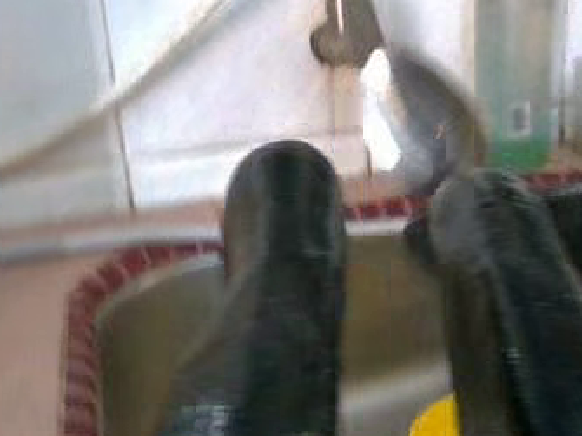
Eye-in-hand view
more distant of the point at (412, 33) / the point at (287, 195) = The point at (412, 33).
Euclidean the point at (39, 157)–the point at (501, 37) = 34.8 centimeters.
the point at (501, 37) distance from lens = 52.1 centimeters.
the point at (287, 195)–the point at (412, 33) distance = 49.4 centimeters.
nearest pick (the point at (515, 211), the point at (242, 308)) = The point at (242, 308).
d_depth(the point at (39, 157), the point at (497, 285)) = 41.6 centimeters.
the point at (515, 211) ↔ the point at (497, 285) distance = 2.1 centimeters.
